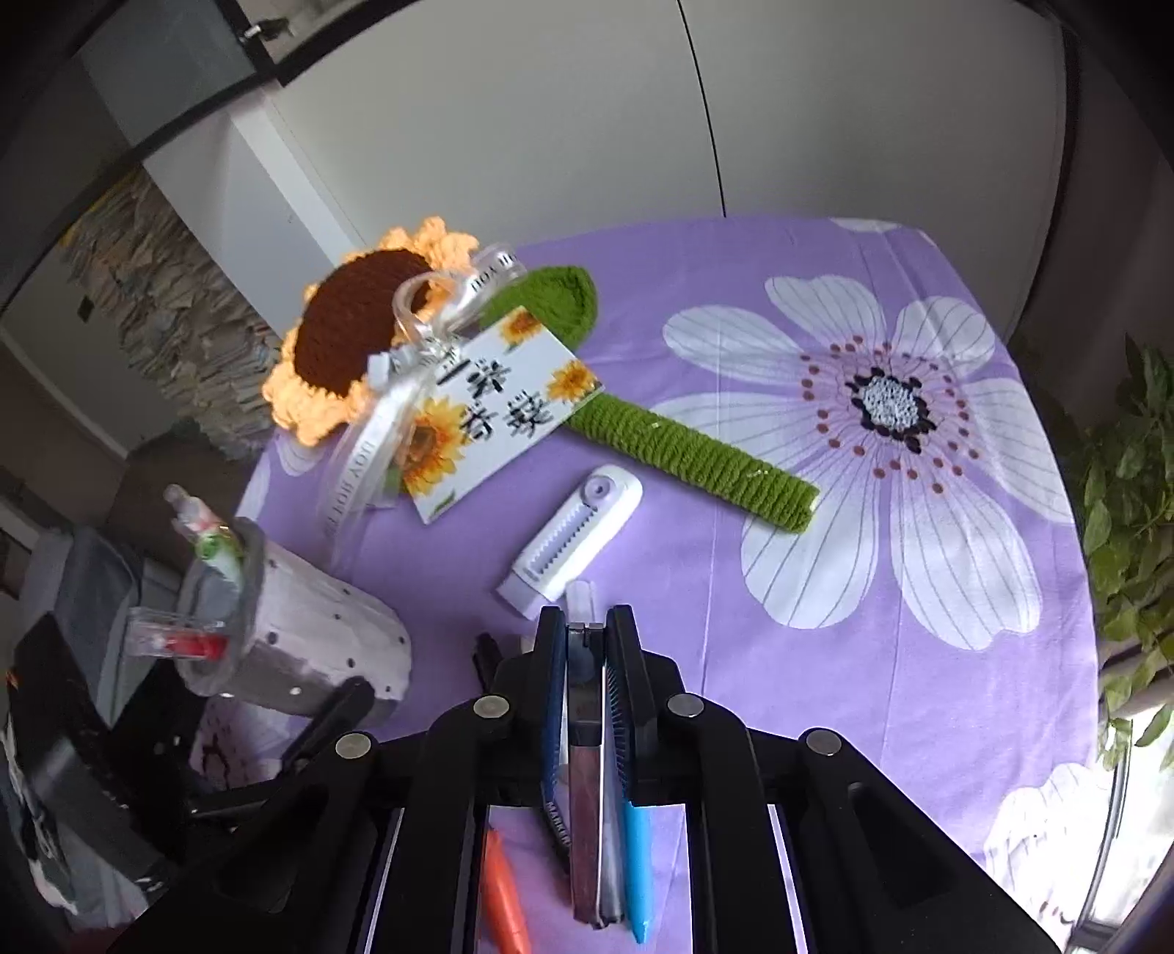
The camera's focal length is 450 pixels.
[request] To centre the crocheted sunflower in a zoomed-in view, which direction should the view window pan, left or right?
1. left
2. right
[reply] 1
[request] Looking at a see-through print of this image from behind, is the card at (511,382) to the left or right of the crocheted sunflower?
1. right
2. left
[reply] 2
